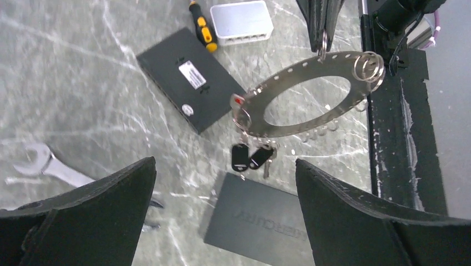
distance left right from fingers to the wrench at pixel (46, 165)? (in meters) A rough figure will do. 0.26 meters to the left
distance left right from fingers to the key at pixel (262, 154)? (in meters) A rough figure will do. 0.05 meters to the right
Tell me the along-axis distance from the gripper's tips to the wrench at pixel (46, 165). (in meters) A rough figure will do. 0.09 meters
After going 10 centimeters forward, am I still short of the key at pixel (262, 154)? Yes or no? yes
